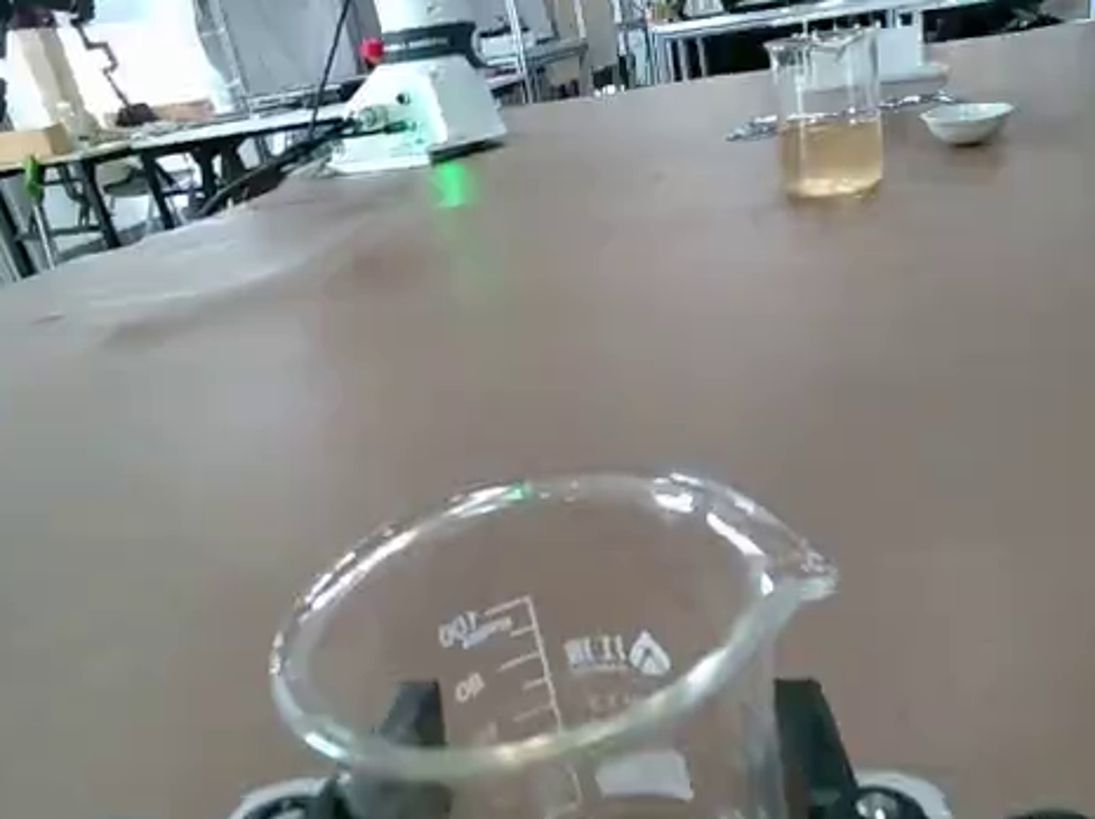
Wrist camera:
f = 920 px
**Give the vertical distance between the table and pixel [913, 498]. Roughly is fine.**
0 cm

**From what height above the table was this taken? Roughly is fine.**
13 cm

